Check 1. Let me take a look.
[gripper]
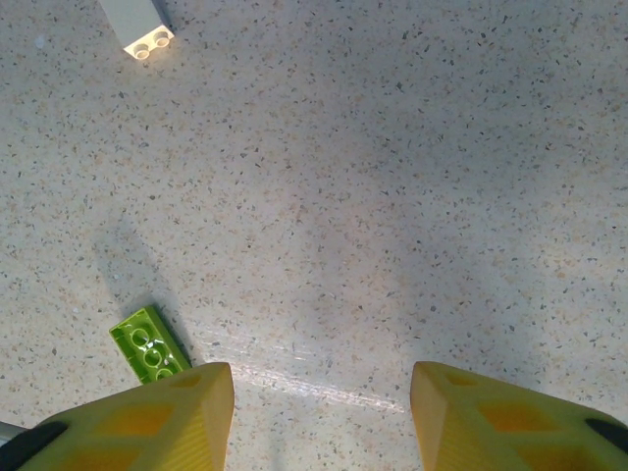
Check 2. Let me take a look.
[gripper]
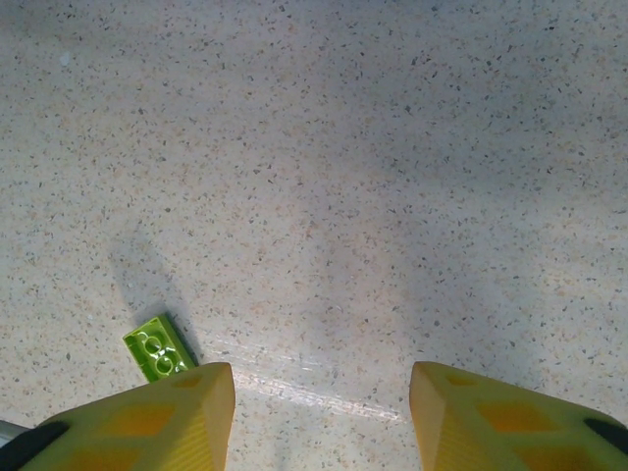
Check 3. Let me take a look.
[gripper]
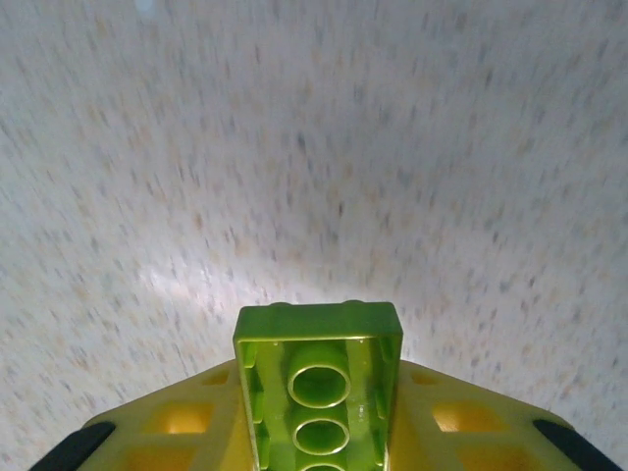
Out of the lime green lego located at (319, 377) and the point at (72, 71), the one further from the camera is the point at (72, 71).
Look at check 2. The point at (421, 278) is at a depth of 0.257m.
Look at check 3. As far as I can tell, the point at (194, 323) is 0.166m from the camera.
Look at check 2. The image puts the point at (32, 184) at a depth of 0.289m.
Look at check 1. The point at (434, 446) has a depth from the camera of 0.076m.
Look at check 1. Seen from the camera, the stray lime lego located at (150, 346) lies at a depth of 0.262m.
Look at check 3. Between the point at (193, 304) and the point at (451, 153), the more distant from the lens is the point at (193, 304).
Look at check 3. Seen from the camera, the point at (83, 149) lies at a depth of 0.150m.
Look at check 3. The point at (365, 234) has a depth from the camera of 0.150m.
